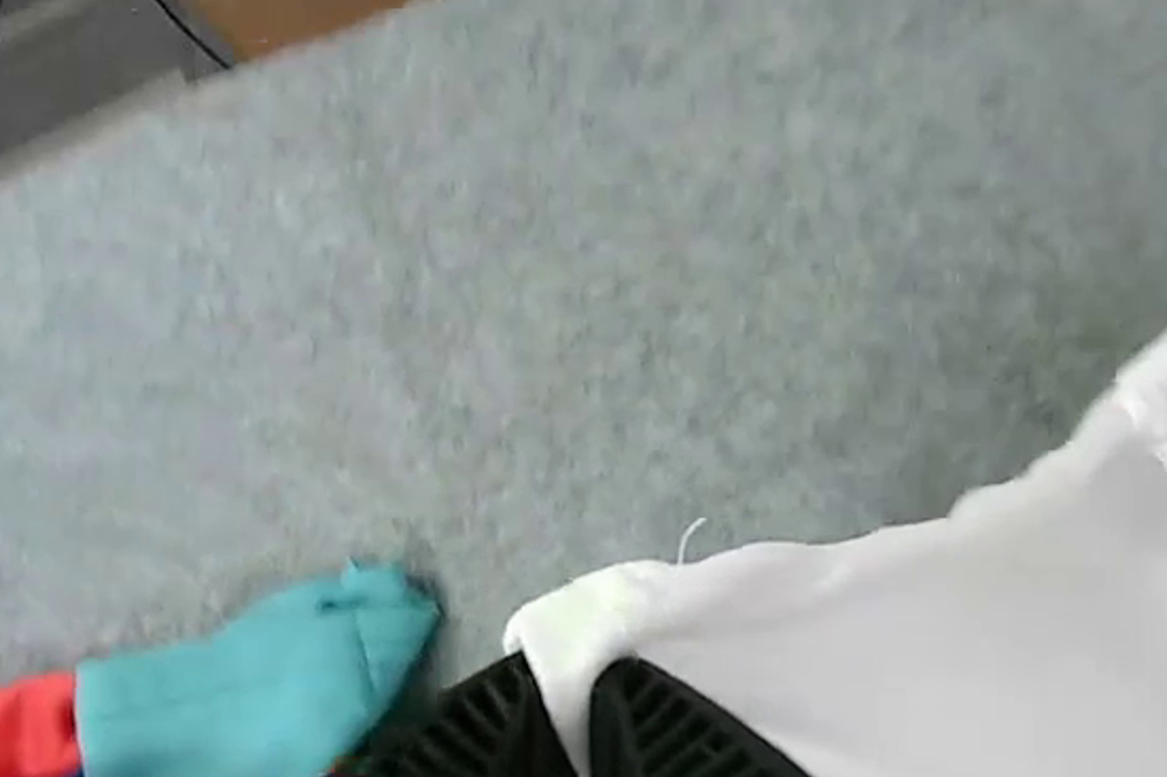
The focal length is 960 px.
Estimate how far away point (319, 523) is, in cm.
35.8
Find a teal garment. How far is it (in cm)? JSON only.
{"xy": [251, 708], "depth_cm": 30.7}
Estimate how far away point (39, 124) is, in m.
1.356
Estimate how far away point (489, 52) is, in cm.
37.0
